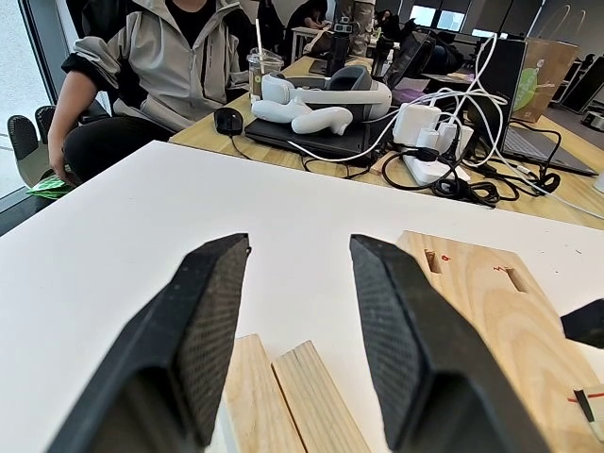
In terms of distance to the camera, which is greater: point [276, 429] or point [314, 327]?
point [314, 327]
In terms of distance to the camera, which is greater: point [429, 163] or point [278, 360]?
point [429, 163]
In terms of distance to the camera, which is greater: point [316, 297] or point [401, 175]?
point [401, 175]
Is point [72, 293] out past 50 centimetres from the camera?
Nope
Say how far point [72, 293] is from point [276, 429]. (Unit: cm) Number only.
20.7
